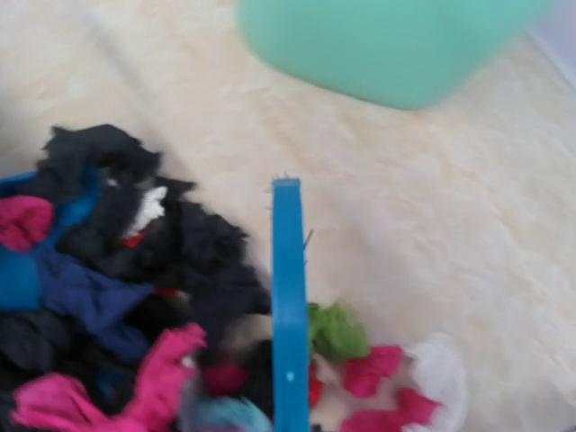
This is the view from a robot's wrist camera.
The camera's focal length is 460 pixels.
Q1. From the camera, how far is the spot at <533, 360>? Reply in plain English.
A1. From the viewpoint of this photo, the spot at <533, 360> is 30.1 centimeters away.

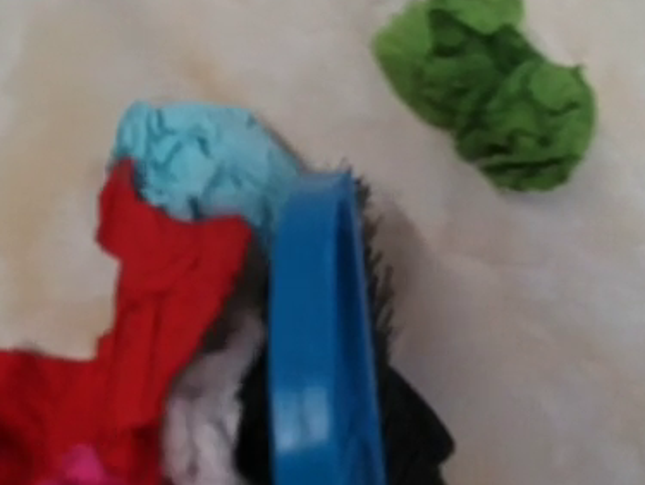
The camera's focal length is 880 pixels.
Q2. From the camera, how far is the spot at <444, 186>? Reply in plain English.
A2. From the viewpoint of this photo, the spot at <444, 186> is 19.8 centimeters away.

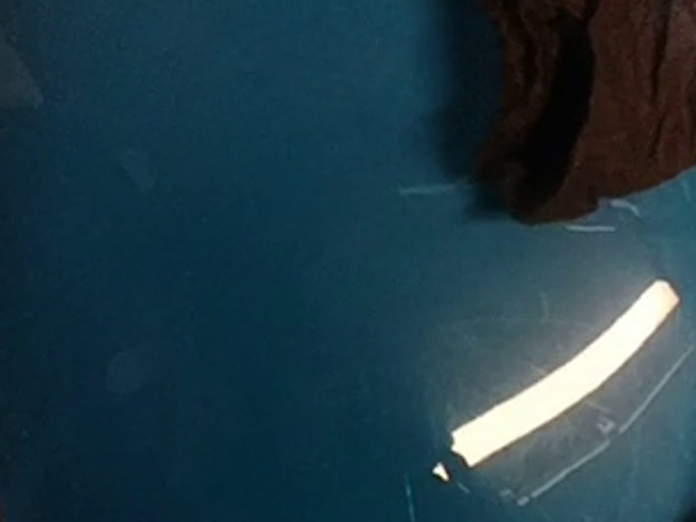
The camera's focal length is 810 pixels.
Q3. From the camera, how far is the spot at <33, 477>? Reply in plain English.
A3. From the viewpoint of this photo, the spot at <33, 477> is 8.9 centimeters away.

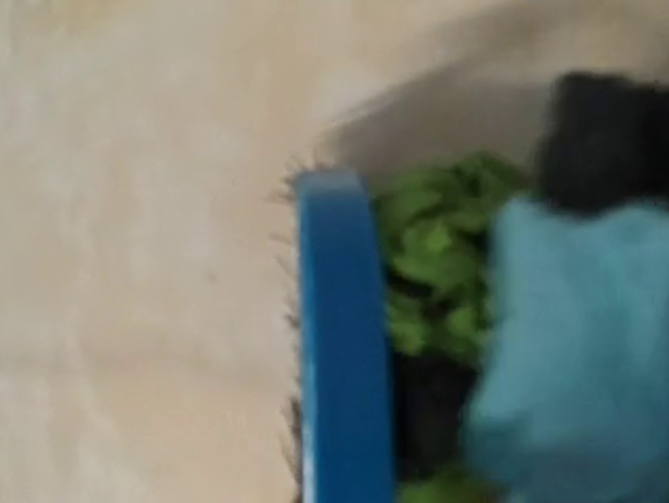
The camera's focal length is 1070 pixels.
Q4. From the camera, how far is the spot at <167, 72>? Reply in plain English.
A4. From the viewpoint of this photo, the spot at <167, 72> is 20.5 centimeters away.

